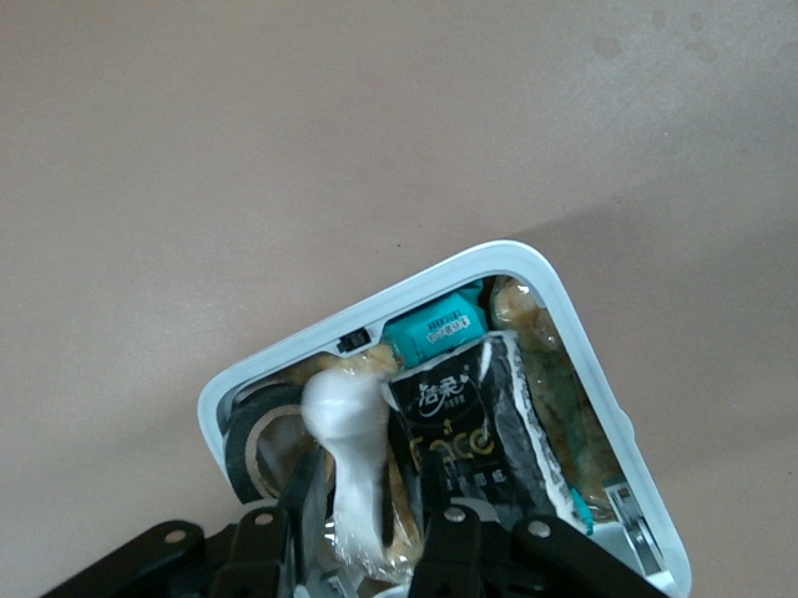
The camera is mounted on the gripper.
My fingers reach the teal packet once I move 1.3 inches to the right, 1.9 inches up and 1.5 inches forward.
